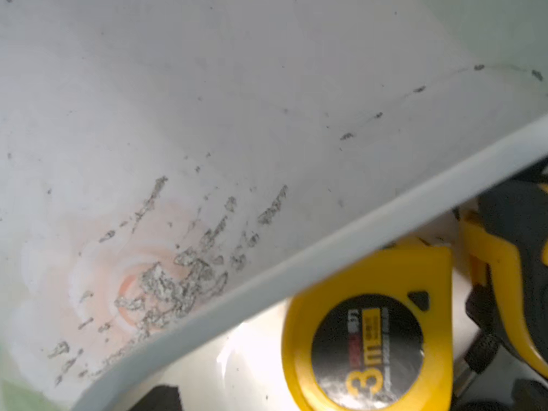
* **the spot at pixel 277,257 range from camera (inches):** 5.5
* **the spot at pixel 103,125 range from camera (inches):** 5.7
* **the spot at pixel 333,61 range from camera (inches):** 4.9
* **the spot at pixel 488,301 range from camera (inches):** 4.2
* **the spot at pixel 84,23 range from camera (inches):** 5.5
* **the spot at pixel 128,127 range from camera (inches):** 5.6
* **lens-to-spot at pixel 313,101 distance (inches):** 5.0
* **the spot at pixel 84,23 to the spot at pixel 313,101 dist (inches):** 3.3
